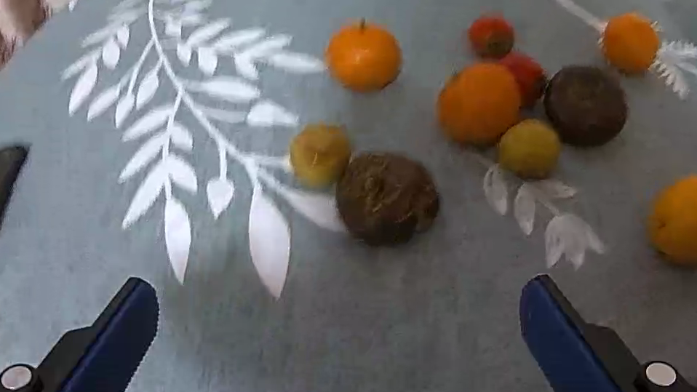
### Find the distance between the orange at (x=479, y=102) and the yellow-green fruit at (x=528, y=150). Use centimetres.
3.1

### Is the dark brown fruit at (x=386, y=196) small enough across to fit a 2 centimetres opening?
no

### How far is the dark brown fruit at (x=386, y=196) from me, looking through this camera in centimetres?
16.9

